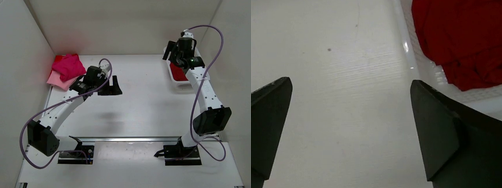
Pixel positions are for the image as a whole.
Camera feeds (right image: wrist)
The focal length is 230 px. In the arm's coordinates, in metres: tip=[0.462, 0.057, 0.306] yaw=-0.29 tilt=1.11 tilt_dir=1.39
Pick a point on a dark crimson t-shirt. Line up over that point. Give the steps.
Dark crimson t-shirt: pixel (470, 4)
Going straight down, the gripper lands at: (389, 101)
Error right in the picture ≈ 0.148 m
Error up in the picture ≈ 0.164 m
Picture right, in the arm's axes = (cos(yaw), sin(yaw)) = (cos(-0.29), sin(-0.29)) = (0.958, -0.286)
Picture up, in the arm's axes = (-sin(yaw), cos(yaw)) = (0.286, 0.958)
Move = error right × picture right + error up × picture up = 0.148 × (0.958, -0.286) + 0.164 × (0.286, 0.958) = (0.189, 0.115) m
New position = tip + move = (0.462, 0.057) + (0.189, 0.115) = (0.651, 0.172) m
Distance to move = √(0.189² + 0.115²) = 0.221 m
Lined up before moving (within 0.02 m)? 0.221 ≥ 0.02, so no
